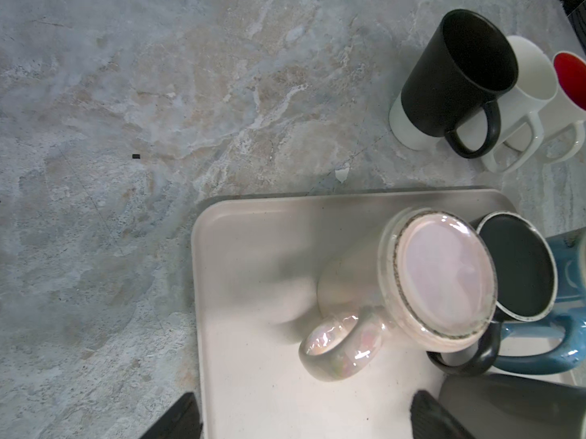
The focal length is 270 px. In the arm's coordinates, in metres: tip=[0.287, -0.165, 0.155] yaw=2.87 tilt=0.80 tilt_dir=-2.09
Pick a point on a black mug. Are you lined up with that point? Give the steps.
Black mug: pixel (523, 257)
Spot straight below the gripper: (262, 363)
Gap right in the image ≈ 0.192 m
Gap up in the image ≈ 0.075 m
Image right, in the arm's axes = (cos(yaw), sin(yaw)) = (cos(2.87), sin(2.87)) = (-0.963, 0.268)
Image up, in the arm's axes = (-sin(yaw), cos(yaw)) = (-0.268, -0.963)
Move = gap right × image right + gap up × image up = 0.192 × (-0.963, 0.268) + 0.075 × (-0.268, -0.963) = (-0.205, -0.021) m
Target = tip + move = (0.287, -0.165) + (-0.205, -0.021) = (0.082, -0.186) m
Distance to move = √((-0.205)² + (-0.021)²) = 0.206 m
Lined up (within 0.02 m)? 0.206 ≥ 0.02, so no
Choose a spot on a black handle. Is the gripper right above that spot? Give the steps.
Black handle: pixel (491, 106)
Spot straight below the gripper: (262, 363)
Gap right in the image ≈ 0.203 m
Gap up in the image ≈ 0.218 m
Image right, in the arm's axes = (cos(yaw), sin(yaw)) = (cos(2.87), sin(2.87)) = (-0.963, 0.268)
Image up, in the arm's axes = (-sin(yaw), cos(yaw)) = (-0.268, -0.963)
Move = gap right × image right + gap up × image up = 0.203 × (-0.963, 0.268) + 0.218 × (-0.268, -0.963) = (-0.254, -0.156) m
Target = tip + move = (0.287, -0.165) + (-0.254, -0.156) = (0.033, -0.321) m
Distance to move = √((-0.254)² + (-0.156)²) = 0.298 m
Lined up (within 0.02 m)? 0.298 ≥ 0.02, so no
